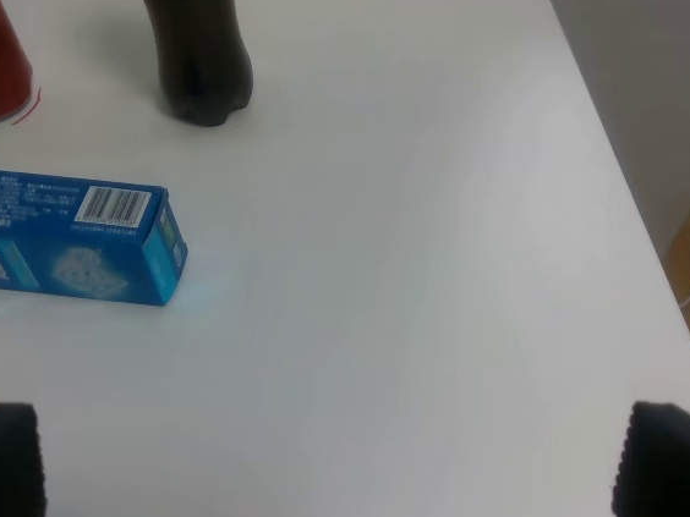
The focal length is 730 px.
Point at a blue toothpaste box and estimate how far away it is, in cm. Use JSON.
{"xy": [3, 230], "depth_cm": 39.2}
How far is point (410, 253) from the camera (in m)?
0.442
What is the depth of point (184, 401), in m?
0.388
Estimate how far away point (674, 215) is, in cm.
111.6
